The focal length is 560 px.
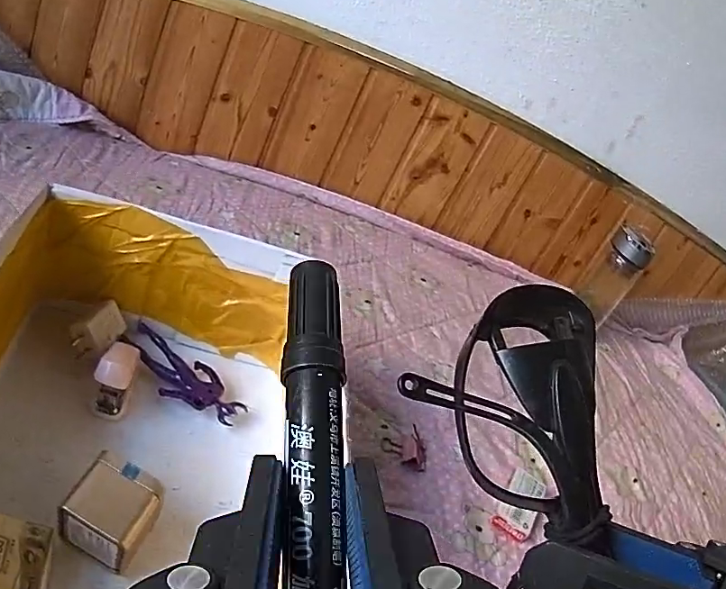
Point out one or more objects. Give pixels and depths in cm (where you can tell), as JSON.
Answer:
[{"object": "glasses", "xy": [537, 385]}, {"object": "charger plug", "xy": [96, 331], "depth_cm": 38.8}, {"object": "black marker pen", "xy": [311, 439], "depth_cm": 11.7}]

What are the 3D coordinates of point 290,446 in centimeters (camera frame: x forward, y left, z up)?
(11.8, 1.6, -3.3)

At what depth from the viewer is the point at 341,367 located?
0.433ft

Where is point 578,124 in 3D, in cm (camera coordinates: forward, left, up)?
(74.7, -32.0, 25.1)

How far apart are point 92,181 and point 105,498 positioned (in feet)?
1.417

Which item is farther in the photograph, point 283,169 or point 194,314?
point 283,169

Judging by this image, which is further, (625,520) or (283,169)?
(283,169)

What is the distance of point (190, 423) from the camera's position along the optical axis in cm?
39.7

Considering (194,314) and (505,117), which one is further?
(505,117)

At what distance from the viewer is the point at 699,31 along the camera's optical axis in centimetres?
65.4

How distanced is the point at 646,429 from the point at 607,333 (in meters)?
0.225

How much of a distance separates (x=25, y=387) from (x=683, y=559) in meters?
0.409

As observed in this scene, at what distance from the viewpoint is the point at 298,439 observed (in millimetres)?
118

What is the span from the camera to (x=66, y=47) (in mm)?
620

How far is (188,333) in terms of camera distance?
1.484 ft

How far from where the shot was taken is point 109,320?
0.407 metres

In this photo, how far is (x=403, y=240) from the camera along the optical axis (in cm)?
79.6

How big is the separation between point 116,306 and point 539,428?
1.233 feet
